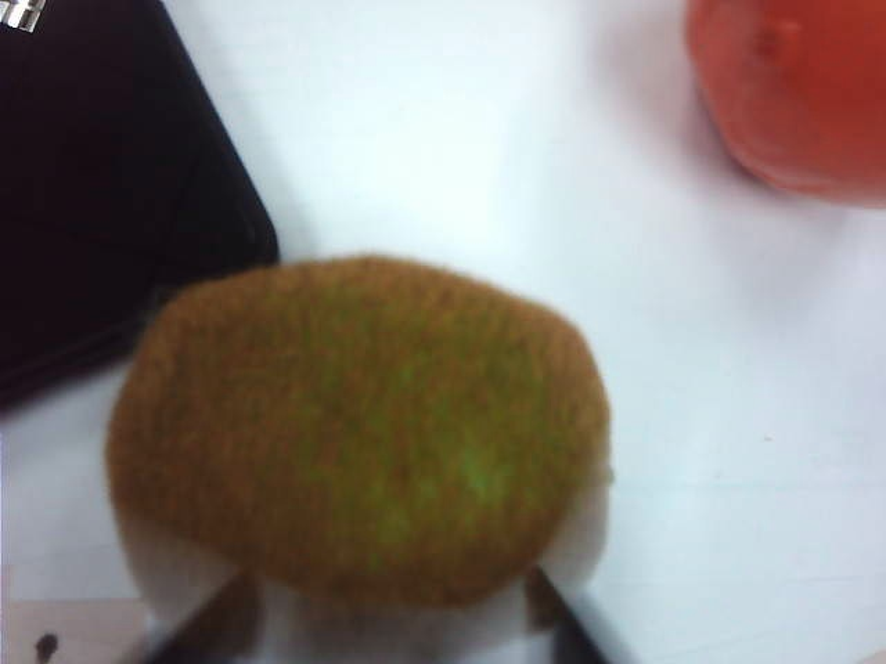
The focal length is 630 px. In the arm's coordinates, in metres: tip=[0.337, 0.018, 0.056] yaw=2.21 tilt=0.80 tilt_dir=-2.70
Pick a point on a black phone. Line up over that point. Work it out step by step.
Black phone: at (130, 201)
Where the gripper would land: (379, 554)
Offset right in the picture ≈ -0.047 m
Offset up in the picture ≈ 0.061 m
Picture right, in the arm's axes = (cos(yaw), sin(yaw)) = (cos(2.21), sin(2.21)) = (-0.597, 0.803)
Picture up, in the arm's axes = (-sin(yaw), cos(yaw)) = (-0.803, -0.597)
Move = offset right · picture right + offset up · picture up = -0.047 · (-0.597, 0.803) + 0.061 · (-0.803, -0.597) = (-0.021, -0.074) m
Goal = tip + move = (0.337, 0.018) + (-0.021, -0.074) = (0.316, -0.056) m
Length of the move = √((-0.021)² + (-0.074)²) = 0.077 m
Lined up before moving (within 0.02 m)? 0.077 ≥ 0.02, so no
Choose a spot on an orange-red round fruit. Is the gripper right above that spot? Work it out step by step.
Orange-red round fruit: at (792, 69)
Where the gripper would land: (379, 554)
Offset right in the picture ≈ 0.059 m
Offset up in the picture ≈ 0.079 m
Picture right, in the arm's axes = (cos(yaw), sin(yaw)) = (cos(2.21), sin(2.21)) = (-0.597, 0.803)
Picture up, in the arm's axes = (-sin(yaw), cos(yaw)) = (-0.803, -0.597)
Move = offset right · picture right + offset up · picture up = 0.059 · (-0.597, 0.803) + 0.079 · (-0.803, -0.597) = (-0.099, 0.000) m
Goal = tip + move = (0.337, 0.018) + (-0.099, 0.000) = (0.238, 0.018) m
Length of the move = √((-0.099)² + 0.000²) = 0.099 m
Lined up (within 0.02 m)? 0.099 ≥ 0.02, so no
